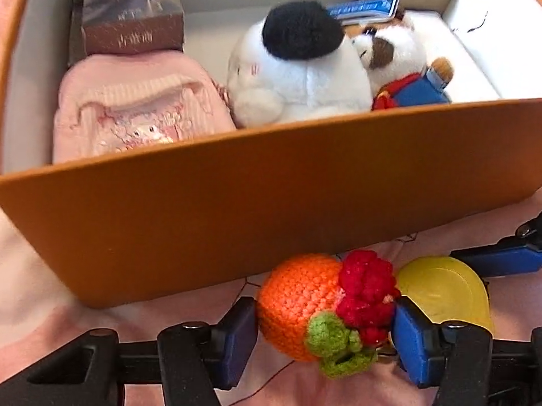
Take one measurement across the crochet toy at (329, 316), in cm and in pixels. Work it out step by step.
Physical size ≈ 4.4 cm
Edges: (324, 255), (335, 377)
Size in pixels = √((335 − 324)² + (377 − 255)²) = 122 px
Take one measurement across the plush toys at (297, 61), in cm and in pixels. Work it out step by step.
Physical size ≈ 6.0 cm
Edges: (227, 72), (357, 52)
Size in pixels = √((357 − 227)² + (72 − 52)²) = 132 px
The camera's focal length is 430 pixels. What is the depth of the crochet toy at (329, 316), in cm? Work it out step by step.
Distance = focal length × physical size / size in pixels = 430 × 4.4 / 122 = 15.5 cm
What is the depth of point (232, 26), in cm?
27.5
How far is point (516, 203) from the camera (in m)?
0.261
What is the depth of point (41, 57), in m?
0.141
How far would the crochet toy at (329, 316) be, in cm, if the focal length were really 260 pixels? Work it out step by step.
Distance = focal length × physical size / size in pixels = 260 × 4.4 / 122 = 9.4 cm
